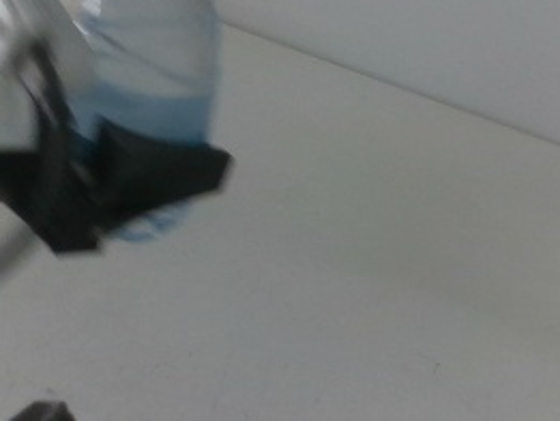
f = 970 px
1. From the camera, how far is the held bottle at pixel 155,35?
386 millimeters
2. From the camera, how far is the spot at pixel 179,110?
399 millimeters
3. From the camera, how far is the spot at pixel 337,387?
560 millimeters
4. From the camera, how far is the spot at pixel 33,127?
377 millimeters
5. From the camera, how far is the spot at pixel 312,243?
637 millimeters
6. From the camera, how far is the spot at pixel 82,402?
556 millimeters
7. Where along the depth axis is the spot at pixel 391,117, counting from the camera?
719 millimeters
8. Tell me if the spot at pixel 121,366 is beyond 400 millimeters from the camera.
Yes
